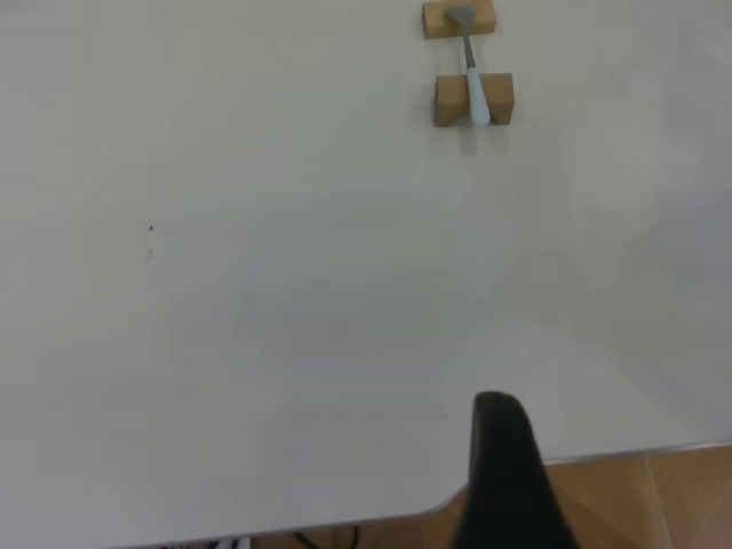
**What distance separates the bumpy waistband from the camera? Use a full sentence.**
I can't find the bumpy waistband in this picture.

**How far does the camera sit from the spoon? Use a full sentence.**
From where the picture was taken, the spoon is about 54.6 centimeters away.

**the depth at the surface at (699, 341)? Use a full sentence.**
The image puts the surface at (699, 341) at a depth of 48.8 centimeters.

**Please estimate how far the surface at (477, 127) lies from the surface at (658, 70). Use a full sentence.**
A straight line from the surface at (477, 127) to the surface at (658, 70) would be 16.3 centimeters long.

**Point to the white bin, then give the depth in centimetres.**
I can't answer that: there isn't a white bin in the photo.

